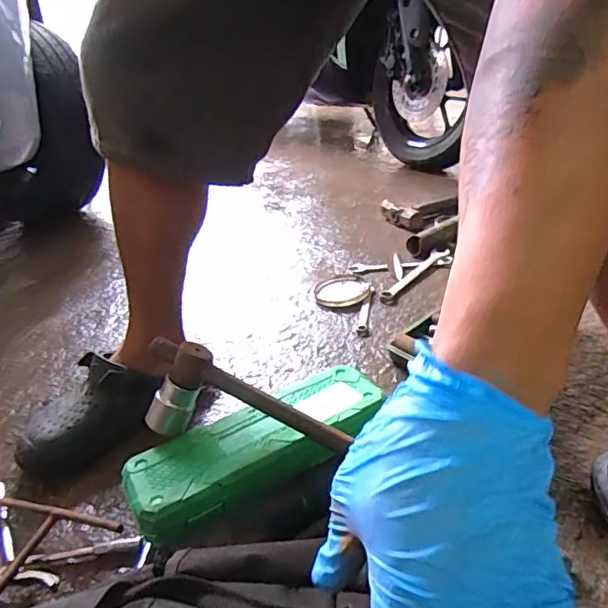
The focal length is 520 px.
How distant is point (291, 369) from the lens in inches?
32.10

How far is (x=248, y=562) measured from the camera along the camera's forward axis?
0.376 meters

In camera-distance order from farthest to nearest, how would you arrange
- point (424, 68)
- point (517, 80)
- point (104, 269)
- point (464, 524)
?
point (424, 68)
point (104, 269)
point (517, 80)
point (464, 524)

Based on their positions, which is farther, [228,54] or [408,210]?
[408,210]

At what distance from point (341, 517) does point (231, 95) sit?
0.393m

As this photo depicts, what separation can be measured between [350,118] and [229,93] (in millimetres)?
1967

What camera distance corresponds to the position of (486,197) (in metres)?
0.217

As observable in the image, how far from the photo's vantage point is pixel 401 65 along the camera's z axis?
1.561 metres

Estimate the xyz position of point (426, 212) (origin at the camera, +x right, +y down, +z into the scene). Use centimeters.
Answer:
(29.2, -21.8, 124.7)

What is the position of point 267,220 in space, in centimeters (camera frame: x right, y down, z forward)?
(-10.8, -24.7, 156.2)

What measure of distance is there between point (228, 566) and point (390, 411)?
0.758ft

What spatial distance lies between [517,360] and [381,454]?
6.4cm

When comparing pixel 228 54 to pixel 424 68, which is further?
pixel 424 68

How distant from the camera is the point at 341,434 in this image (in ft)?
1.804

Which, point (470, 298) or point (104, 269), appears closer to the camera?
point (470, 298)

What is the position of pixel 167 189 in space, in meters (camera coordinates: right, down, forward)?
(-0.136, -0.114, 0.522)

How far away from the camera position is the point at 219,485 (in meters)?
0.500

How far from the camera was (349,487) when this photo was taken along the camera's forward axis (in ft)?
0.726

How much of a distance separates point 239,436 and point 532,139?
1.410 feet

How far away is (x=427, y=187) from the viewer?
5.340ft

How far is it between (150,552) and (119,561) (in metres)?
0.041

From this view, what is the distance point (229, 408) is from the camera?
76.3 centimetres

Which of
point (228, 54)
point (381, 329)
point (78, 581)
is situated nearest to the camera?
point (228, 54)
